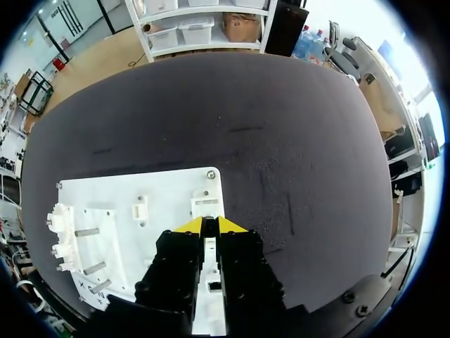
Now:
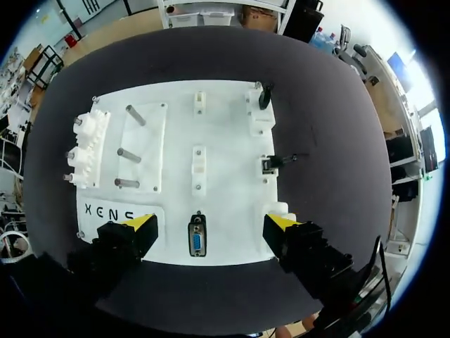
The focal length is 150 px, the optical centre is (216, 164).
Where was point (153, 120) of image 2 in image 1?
[104, 229]
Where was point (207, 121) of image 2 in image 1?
[152, 234]
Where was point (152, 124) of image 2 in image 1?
[105, 234]
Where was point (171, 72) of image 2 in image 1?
[115, 157]
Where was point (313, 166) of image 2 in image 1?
[284, 262]
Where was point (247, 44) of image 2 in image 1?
[206, 88]
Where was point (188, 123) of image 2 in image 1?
[135, 235]
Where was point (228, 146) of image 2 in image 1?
hidden
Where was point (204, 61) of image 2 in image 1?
[148, 134]
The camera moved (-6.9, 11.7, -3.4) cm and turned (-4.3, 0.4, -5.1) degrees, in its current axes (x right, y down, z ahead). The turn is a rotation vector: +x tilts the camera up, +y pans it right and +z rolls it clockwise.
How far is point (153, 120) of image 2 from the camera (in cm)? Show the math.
Same point in image 1: (104, 229)
Lens distortion: too large to triangulate
Depth ≈ 17.5 cm
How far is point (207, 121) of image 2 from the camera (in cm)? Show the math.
Same point in image 1: (152, 234)
Lens distortion: too large to triangulate
Depth ≈ 18.4 cm
